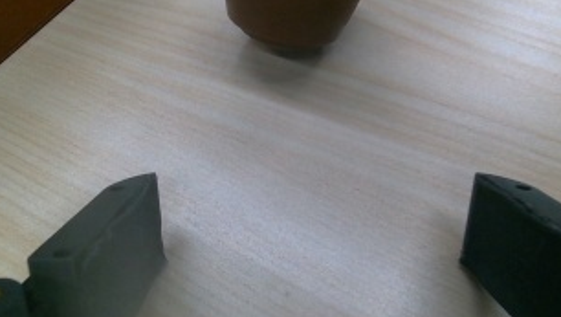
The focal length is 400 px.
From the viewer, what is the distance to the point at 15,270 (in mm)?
102

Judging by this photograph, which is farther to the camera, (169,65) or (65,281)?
(169,65)

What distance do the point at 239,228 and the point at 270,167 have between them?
0.068 ft

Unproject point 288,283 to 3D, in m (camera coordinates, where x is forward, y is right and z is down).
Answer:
(0.101, 0.002, 0.032)

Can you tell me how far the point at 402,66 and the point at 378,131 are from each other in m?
0.029

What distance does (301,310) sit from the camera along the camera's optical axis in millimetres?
98

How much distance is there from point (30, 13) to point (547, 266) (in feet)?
0.545

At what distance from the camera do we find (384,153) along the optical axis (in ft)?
0.395

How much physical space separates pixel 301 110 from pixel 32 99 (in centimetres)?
8.8

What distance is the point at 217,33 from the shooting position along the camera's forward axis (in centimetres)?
14.5

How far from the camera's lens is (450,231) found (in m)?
0.108

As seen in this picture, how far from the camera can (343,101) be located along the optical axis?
0.427 feet

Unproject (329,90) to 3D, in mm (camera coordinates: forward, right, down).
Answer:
(132, 16, -22)

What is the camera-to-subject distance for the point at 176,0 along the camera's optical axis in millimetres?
154

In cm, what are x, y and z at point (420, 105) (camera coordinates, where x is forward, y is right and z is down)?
(12.9, 4.5, -1.7)

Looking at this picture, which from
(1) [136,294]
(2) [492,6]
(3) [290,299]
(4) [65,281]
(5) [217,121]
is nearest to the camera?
(4) [65,281]

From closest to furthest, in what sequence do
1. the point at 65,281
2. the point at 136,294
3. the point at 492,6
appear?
1. the point at 65,281
2. the point at 136,294
3. the point at 492,6

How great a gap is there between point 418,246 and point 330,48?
2.93 inches

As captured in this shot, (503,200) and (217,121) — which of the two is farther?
(217,121)

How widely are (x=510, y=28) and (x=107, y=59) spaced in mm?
145

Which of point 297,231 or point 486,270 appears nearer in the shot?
point 486,270

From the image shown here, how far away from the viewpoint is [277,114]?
0.127 metres

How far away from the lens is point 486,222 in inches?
3.28
